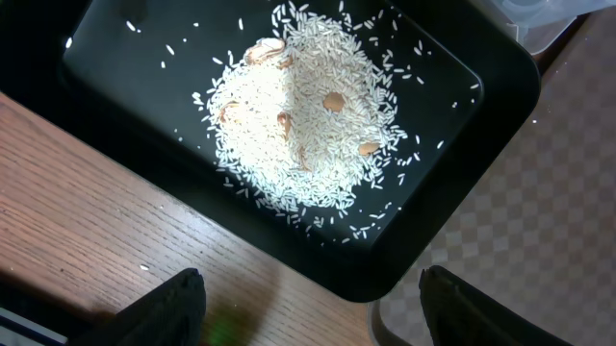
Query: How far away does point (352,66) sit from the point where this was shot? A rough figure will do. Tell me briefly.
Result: Point (352,66) lies at roughly 21 cm from the camera.
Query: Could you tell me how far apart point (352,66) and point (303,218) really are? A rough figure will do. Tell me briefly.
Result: distance from point (352,66) to point (303,218) is roughly 11 cm
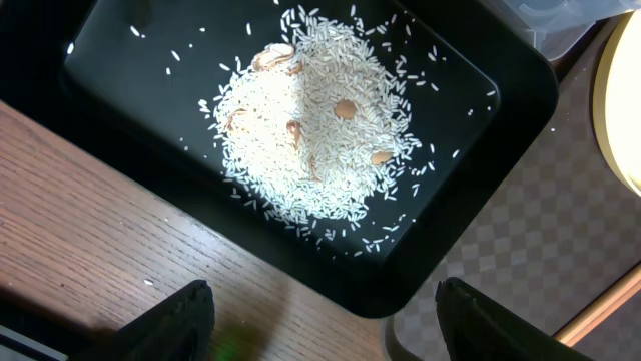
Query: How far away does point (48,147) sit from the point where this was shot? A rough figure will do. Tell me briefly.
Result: Point (48,147) lies at roughly 21 cm from the camera.
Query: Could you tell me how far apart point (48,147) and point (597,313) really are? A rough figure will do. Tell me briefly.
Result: distance from point (48,147) to point (597,313) is roughly 42 cm
